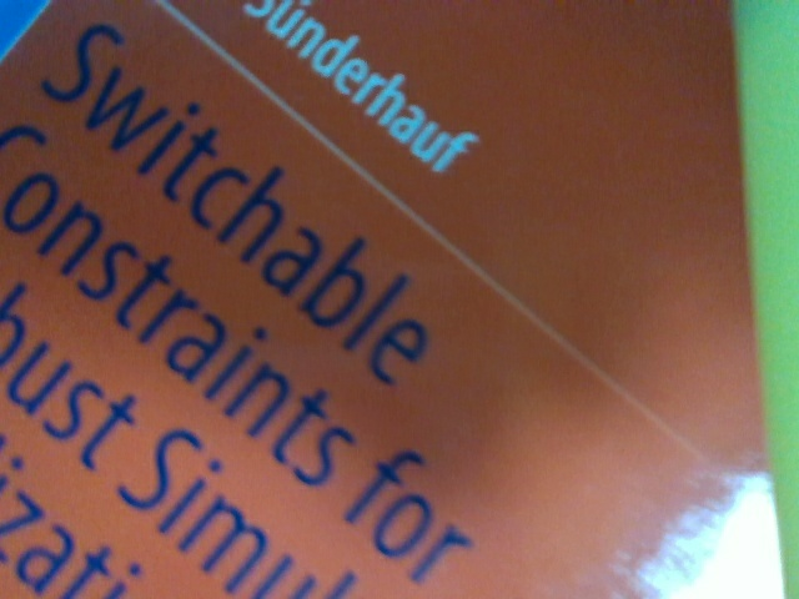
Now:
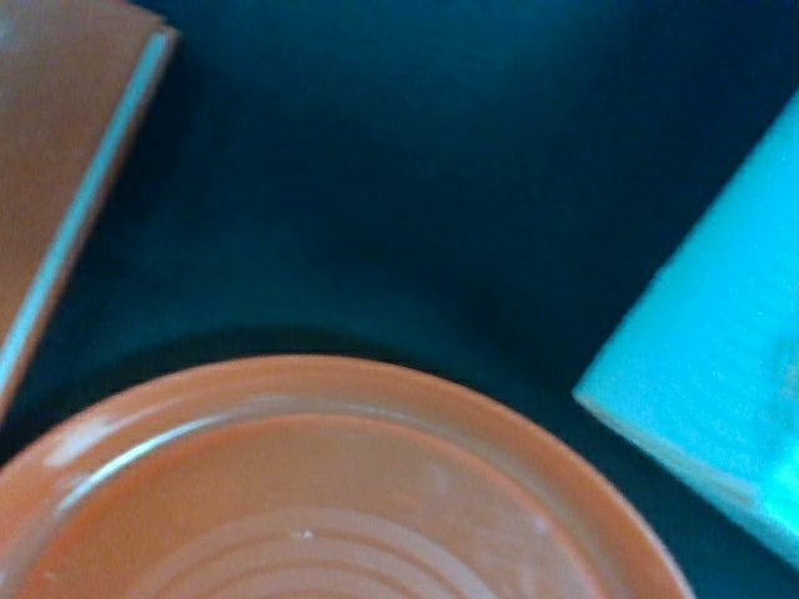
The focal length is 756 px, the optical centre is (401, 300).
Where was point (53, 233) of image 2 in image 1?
out of view
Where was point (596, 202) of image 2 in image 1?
out of view
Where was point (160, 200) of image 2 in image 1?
out of view
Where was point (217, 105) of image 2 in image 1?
out of view
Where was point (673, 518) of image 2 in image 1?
out of view
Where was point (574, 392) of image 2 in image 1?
out of view
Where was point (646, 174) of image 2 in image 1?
out of view
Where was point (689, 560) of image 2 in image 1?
out of view
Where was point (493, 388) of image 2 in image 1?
out of view
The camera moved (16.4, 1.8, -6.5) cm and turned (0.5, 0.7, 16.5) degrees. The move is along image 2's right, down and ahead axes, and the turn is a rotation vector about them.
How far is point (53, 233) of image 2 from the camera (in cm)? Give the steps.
Match in image 1: out of view, so can't triangulate
Depth ≈ 17.2 cm
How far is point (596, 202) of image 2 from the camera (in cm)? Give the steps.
Match in image 1: out of view, so can't triangulate
Depth ≈ 17.8 cm
